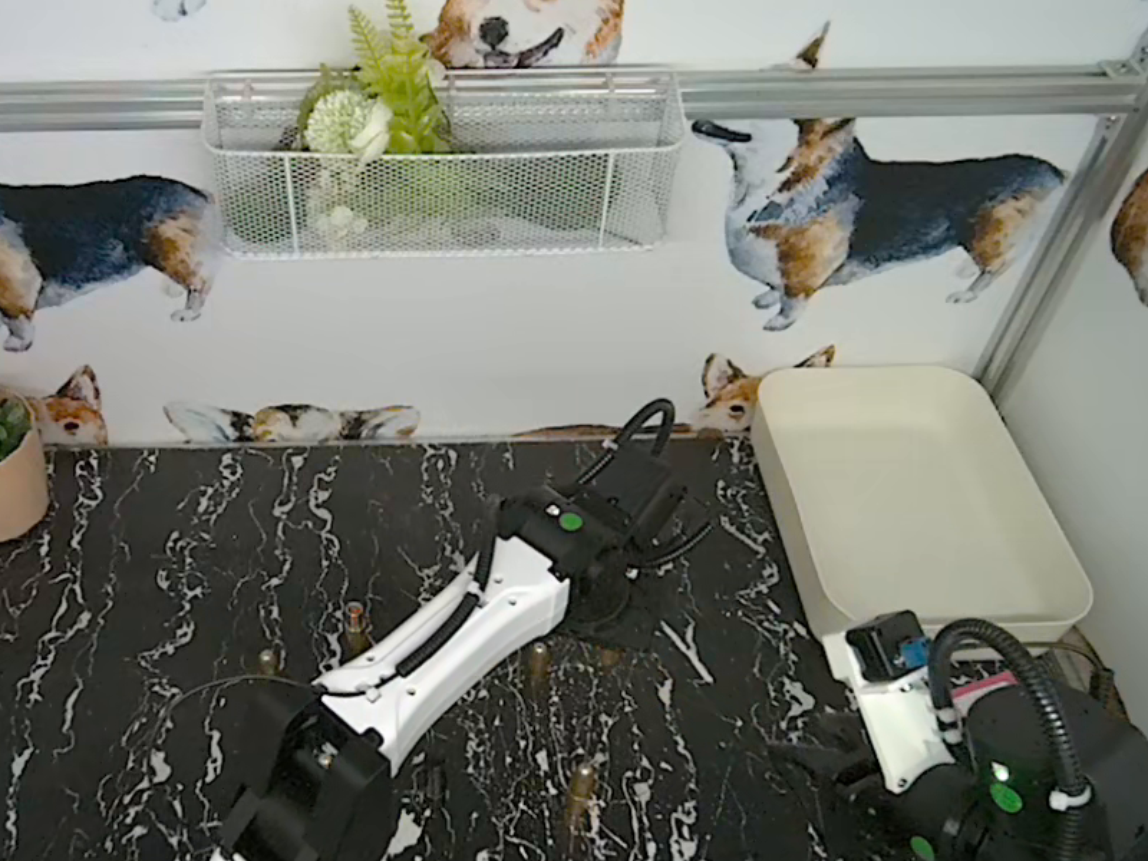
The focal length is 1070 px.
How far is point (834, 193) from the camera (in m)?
1.051
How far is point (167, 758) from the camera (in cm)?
98.9
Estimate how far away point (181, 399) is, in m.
1.235
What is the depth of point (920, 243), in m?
1.096
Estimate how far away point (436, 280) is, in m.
1.107
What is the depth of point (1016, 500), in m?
1.106
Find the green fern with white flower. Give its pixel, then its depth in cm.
(395, 102), 83.2 cm
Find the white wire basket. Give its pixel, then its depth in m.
(399, 161), 0.857 m
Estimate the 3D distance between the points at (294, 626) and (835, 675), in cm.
60.0
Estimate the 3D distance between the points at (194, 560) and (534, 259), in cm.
47.5
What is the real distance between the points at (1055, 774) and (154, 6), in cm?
85.9
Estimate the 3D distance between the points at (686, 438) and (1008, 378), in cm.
34.9
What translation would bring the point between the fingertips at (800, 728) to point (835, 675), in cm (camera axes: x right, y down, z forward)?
-0.9, -4.5, -8.3
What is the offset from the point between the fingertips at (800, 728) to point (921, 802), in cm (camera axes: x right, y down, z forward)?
2.4, 1.9, -11.7
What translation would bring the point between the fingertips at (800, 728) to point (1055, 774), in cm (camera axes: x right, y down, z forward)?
3.6, -1.8, -21.6
